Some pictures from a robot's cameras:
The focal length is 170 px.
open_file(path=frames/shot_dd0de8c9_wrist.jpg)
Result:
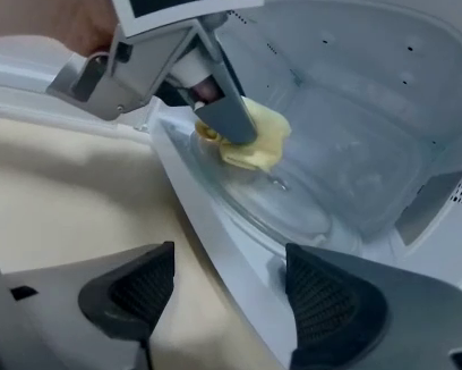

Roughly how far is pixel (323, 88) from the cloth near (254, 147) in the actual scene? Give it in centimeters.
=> 23.3 centimeters.
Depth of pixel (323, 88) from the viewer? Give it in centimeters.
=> 27.3 centimeters.
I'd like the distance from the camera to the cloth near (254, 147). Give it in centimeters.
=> 17.2 centimeters.
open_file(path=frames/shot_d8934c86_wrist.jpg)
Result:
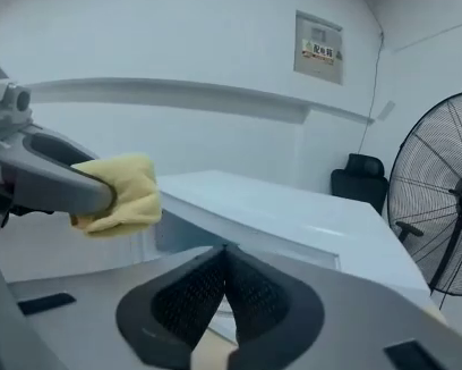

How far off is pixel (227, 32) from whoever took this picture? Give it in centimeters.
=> 89.8 centimeters.
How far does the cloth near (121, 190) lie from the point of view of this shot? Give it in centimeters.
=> 12.2 centimeters.
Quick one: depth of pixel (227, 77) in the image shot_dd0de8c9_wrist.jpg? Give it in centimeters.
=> 10.7 centimeters.
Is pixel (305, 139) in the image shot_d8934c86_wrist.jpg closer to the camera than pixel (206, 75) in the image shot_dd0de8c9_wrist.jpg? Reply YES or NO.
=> NO.
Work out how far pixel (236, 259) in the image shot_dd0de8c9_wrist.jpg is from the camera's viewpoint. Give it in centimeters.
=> 10.9 centimeters.
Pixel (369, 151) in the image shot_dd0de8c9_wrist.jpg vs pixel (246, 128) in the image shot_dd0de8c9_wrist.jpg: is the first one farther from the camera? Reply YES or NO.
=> YES.
